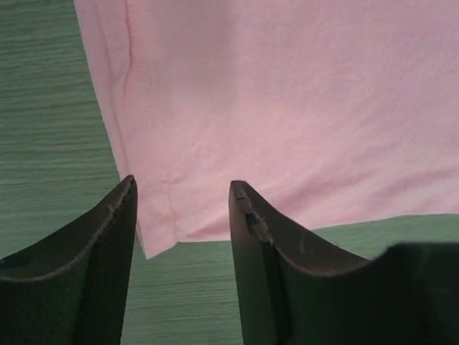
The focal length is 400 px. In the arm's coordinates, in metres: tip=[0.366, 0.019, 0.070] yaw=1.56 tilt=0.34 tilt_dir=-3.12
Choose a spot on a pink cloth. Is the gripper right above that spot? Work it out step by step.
Pink cloth: at (312, 45)
Spot straight below the gripper: (187, 113)
Offset right in the picture ≈ 0.056 m
Offset up in the picture ≈ 0.036 m
Picture right, in the arm's axes = (cos(yaw), sin(yaw)) = (cos(1.56), sin(1.56)) = (0.011, 1.000)
Picture up, in the arm's axes = (-sin(yaw), cos(yaw)) = (-1.000, 0.011)
Move = offset right * picture right + offset up * picture up = 0.056 * (0.011, 1.000) + 0.036 * (-1.000, 0.011) = (-0.035, 0.056) m
Target = tip + move = (0.366, 0.019) + (-0.035, 0.056) = (0.331, 0.075) m
Length of the move = sqrt((-0.035)^2 + 0.056^2) = 0.066 m
Lined up (within 0.02 m)? 0.066 >= 0.02, so no
